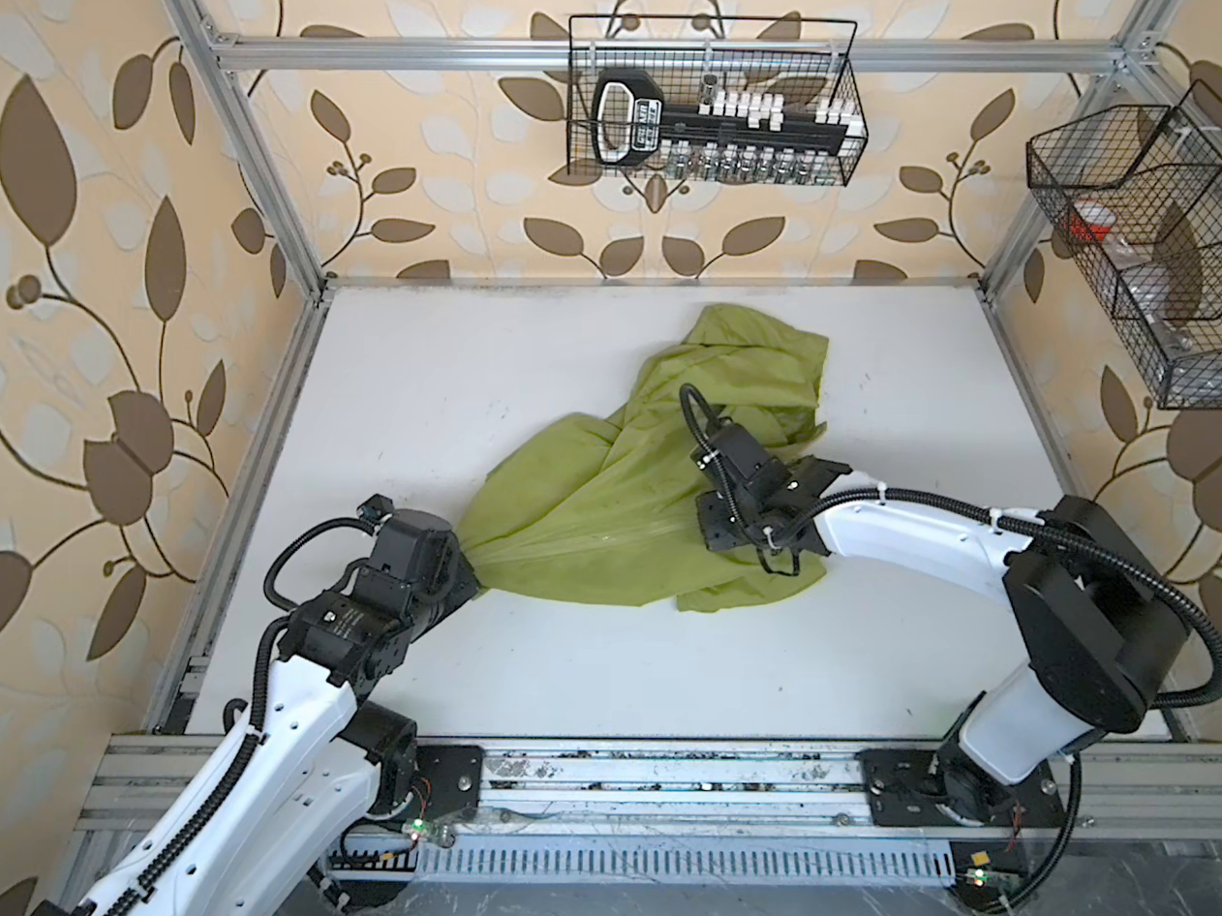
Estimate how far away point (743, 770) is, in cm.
77.2
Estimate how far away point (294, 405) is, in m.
1.091
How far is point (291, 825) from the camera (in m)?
0.562
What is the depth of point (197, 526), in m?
0.952
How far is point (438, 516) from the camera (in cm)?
66.8
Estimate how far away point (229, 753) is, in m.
0.485
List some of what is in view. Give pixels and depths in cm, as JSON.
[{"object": "aluminium base rail", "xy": [533, 790], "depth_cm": 76.8}]
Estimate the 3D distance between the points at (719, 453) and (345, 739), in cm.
43.6
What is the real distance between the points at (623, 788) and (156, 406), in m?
0.703
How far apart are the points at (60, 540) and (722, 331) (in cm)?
85.5
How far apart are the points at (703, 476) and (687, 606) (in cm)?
23.0
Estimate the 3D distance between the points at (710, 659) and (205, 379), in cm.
75.7
